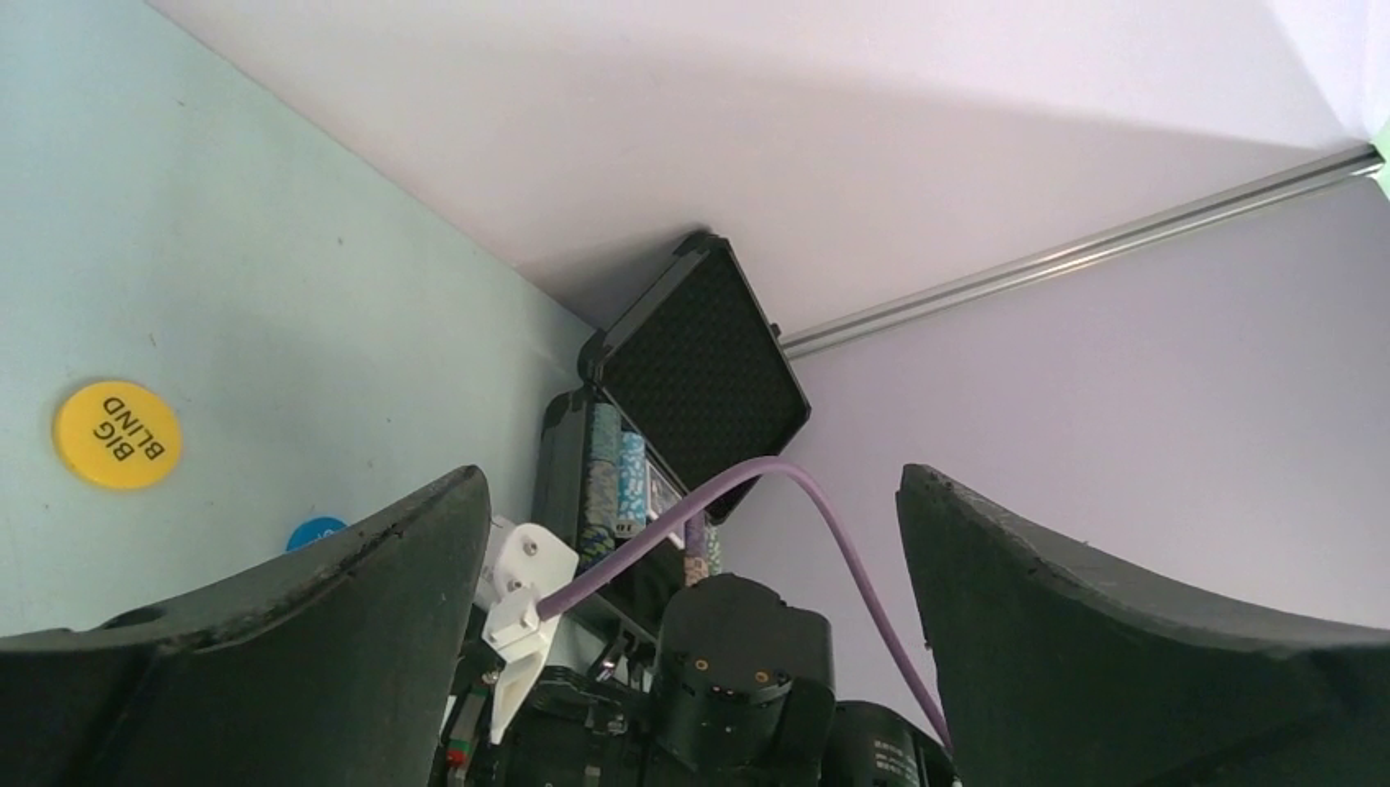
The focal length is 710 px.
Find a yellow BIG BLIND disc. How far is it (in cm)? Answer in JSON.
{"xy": [117, 435], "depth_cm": 31.2}
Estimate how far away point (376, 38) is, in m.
0.461
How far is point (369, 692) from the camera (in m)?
0.095
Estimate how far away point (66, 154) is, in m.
0.331
